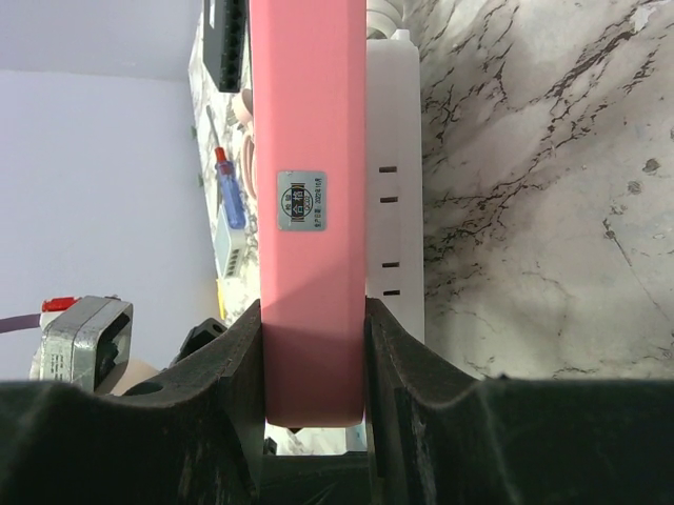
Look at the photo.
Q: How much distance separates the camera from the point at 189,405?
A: 2.4 inches.
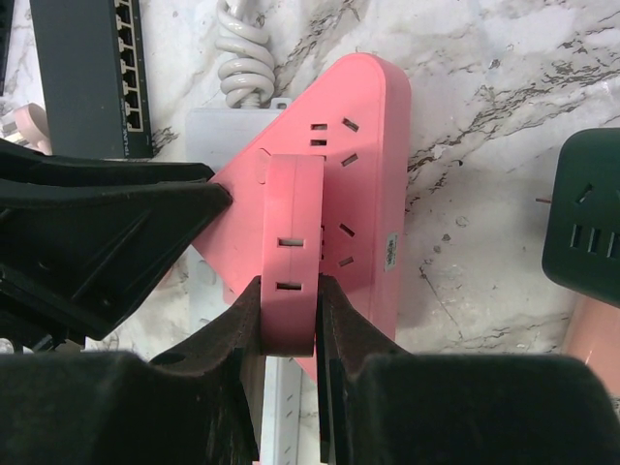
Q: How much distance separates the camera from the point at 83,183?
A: 7.1 inches.
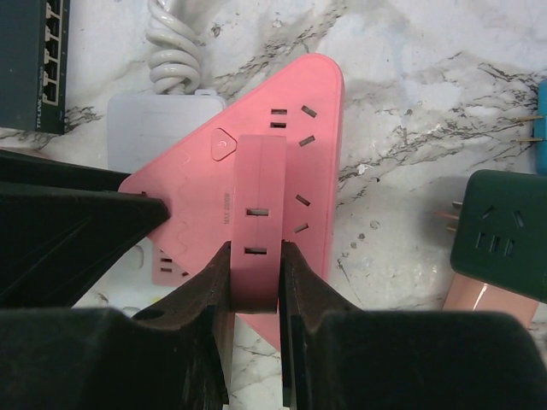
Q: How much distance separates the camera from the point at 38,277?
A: 5.4 inches.
